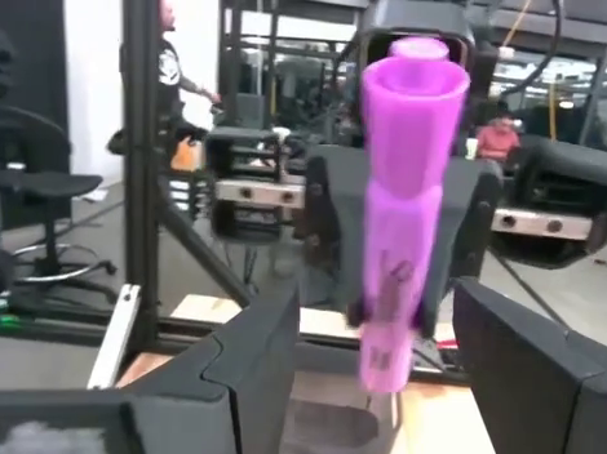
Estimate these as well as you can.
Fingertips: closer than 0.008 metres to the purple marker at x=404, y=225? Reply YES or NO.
NO
